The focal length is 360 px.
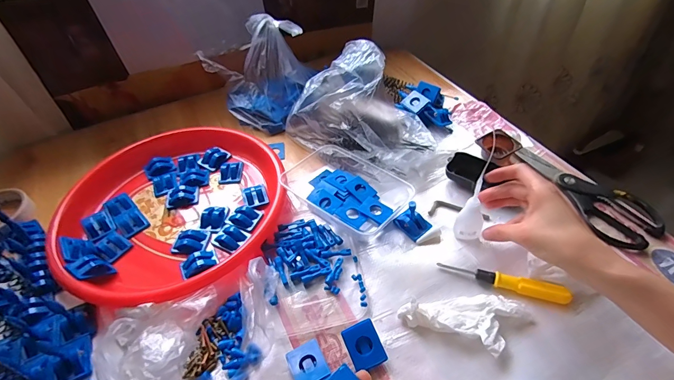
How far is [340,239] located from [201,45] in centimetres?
53.9

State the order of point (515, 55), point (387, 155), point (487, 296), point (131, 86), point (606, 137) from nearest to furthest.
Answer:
point (487, 296) → point (387, 155) → point (131, 86) → point (515, 55) → point (606, 137)

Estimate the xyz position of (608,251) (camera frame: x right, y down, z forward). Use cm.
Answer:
(24.9, 5.7, 31.4)

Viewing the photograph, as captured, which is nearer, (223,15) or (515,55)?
(223,15)

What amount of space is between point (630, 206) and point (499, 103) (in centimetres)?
83.6

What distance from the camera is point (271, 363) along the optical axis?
0.378m

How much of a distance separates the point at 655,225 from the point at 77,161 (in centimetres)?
89.1

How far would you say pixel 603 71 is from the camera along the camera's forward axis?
132.4cm

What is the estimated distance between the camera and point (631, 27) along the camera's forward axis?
119.7 centimetres

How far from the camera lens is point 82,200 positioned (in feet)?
1.746

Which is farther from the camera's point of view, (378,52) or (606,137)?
(606,137)

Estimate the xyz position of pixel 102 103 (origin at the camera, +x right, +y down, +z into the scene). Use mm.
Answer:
(-452, -166, 716)

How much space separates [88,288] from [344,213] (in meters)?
0.311

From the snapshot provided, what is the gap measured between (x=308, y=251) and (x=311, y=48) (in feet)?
1.833

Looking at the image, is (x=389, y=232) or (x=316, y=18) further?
(x=316, y=18)

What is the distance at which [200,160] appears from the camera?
23.17 inches

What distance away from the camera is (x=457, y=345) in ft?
1.223

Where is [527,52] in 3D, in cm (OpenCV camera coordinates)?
(58.0, -41.5, 104.7)

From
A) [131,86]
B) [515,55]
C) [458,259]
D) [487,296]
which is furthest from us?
[515,55]

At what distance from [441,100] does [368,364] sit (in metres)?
0.491

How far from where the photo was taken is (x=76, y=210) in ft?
1.712

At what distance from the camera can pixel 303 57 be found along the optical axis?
84.5 cm

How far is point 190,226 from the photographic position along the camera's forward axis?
509 mm
